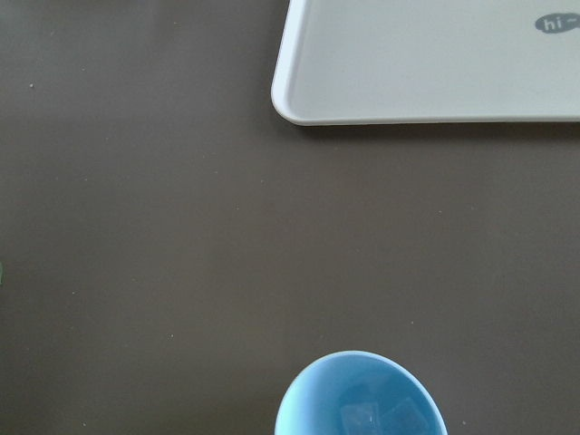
From this vantage point, how far off is point (61, 211)?
Answer:
About 16.1 inches
Measure the straight-line distance from point (122, 370) to point (36, 128).
Answer:
About 11.7 inches
How do point (7, 270) and point (244, 198) compare, which is closer to the camera?
Answer:
Point (244, 198)
What's the extra depth of point (122, 370) beyond point (246, 415)?
Answer:
About 1.8 inches
What distance is point (290, 246) from the camera at?
Answer:
About 12.2 inches
How far from the camera would you say point (36, 128) is?
Answer:
About 18.2 inches
